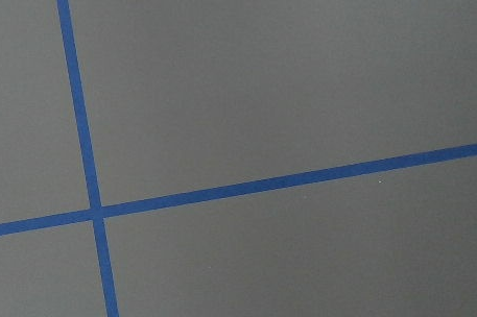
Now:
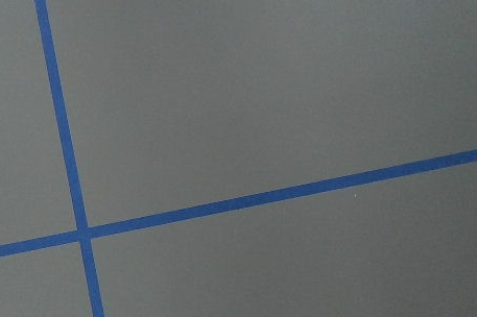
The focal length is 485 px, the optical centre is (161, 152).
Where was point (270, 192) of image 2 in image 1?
[292, 176]
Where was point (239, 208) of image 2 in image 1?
[259, 191]
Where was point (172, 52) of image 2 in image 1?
[195, 27]
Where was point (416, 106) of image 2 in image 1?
[447, 92]
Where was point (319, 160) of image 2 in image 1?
[344, 144]
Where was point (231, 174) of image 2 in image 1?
[251, 156]
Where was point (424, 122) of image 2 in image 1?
[454, 108]
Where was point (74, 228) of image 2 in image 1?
[87, 207]
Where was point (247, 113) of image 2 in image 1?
[271, 93]
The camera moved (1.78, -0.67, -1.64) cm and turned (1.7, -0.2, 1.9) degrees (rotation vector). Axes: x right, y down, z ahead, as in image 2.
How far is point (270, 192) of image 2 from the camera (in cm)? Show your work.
Match in image 1: (292, 176)
Lens distortion: small
Corrected for the turn = (292, 176) rotated by (-1.7, 0.2, -1.9) degrees = (295, 186)
Disparity in x = 295 - 270 = 25 px
Pixels from centre = 295 - 161 = 134 px
Depth = (focal length × move right - pixels from centre × move ahead) / disparity = (485 × 1.78 - 134 × (-1.64)) / 25 = (863.3 - (-219.76)) / 25 = 1083.06 / 25 = 43.3 cm
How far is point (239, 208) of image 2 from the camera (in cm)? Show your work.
Match in image 1: (259, 191)
Lens distortion: small
Corrected for the turn = (259, 191) rotated by (-1.7, 0.2, -1.9) degrees = (263, 202)
Disparity in x = 263 - 239 = 24 px
Pixels from centre = 263 - 161 = 102 px
Depth = (focal length × move right - pixels from centre × move ahead) / disparity = (485 × 1.78 - 102 × (-1.64)) / 24 = (863.3 - (-167.28)) / 24 = 1030.58 / 24 = 42.9 cm
